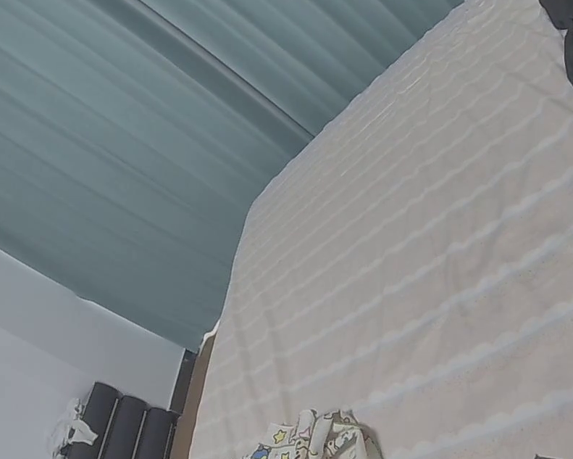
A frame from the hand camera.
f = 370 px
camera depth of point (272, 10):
1.3 m.
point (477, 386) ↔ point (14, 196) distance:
2.3 m.
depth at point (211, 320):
2.4 m.
